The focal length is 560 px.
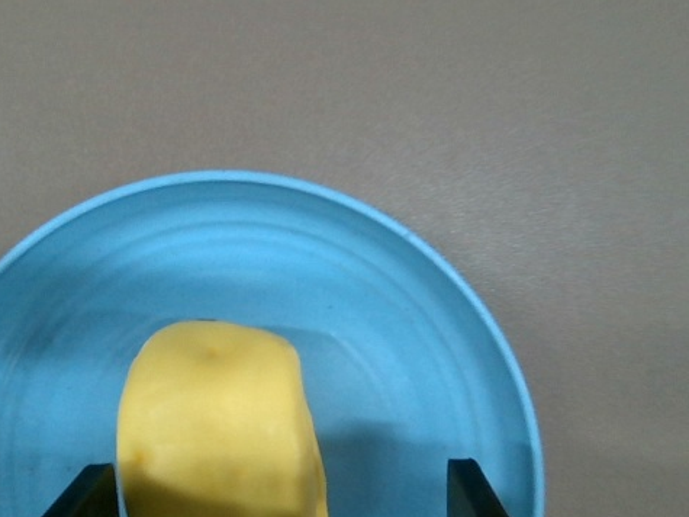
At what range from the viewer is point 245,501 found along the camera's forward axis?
0.138m

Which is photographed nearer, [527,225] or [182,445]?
[182,445]

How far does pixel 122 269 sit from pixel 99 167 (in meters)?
0.038

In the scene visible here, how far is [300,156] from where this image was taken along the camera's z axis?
0.195 m

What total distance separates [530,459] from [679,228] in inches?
3.79

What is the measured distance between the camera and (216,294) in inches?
7.41

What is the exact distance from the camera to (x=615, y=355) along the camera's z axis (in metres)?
0.196

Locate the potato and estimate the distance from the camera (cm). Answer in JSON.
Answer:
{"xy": [222, 474], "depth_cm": 13.7}

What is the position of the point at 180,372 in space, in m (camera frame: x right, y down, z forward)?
(-0.043, 0.030, 0.145)

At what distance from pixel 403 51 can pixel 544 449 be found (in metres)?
0.146

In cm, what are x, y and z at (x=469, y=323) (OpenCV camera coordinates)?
(3.9, 2.0, 17.8)

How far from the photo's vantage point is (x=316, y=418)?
0.188m

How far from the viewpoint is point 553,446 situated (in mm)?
194

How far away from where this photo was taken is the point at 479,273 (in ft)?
0.642

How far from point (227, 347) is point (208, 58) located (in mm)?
104

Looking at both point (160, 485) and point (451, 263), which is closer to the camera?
point (160, 485)

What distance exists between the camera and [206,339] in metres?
0.153
